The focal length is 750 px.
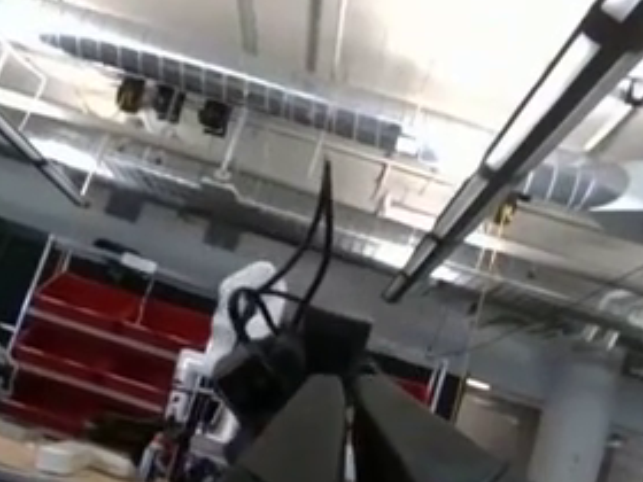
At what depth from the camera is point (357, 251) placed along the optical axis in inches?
201.53

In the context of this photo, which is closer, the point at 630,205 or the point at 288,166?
the point at 630,205

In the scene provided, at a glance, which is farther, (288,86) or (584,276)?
(584,276)

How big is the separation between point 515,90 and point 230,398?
3.492 meters

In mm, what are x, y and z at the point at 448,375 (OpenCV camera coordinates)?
(836, 888, 4898)

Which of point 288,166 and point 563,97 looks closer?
point 563,97

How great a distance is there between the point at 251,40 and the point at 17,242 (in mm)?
2097

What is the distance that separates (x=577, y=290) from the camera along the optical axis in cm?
509.2

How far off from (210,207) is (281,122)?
2.810ft

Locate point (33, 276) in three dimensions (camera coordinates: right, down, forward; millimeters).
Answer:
(-1868, 231, 4742)

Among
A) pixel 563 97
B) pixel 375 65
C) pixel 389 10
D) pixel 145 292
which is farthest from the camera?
pixel 145 292

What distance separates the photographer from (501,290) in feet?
16.940

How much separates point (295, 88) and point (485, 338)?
2235 mm

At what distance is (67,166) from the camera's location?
200.75 inches

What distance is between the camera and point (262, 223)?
5.149m

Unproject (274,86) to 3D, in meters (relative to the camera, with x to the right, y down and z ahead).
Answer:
(-0.254, -0.820, 4.015)

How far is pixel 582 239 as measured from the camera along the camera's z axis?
4823 mm

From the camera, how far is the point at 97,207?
5.104 m

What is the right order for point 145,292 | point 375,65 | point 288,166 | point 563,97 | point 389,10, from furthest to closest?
point 288,166
point 145,292
point 375,65
point 389,10
point 563,97

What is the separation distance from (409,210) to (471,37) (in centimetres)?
165.5

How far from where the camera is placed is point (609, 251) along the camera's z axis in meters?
4.838

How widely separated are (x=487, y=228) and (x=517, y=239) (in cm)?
21.1

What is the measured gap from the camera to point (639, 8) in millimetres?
1950
